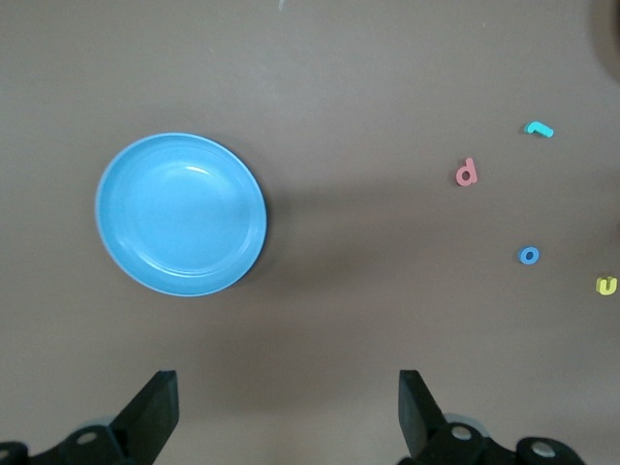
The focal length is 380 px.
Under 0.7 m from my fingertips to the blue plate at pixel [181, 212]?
Yes

